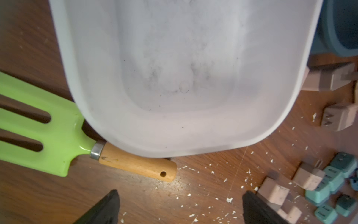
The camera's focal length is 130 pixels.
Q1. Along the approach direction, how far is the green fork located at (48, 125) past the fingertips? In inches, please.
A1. 1.2

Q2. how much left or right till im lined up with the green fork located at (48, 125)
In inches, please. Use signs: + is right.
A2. -4.4

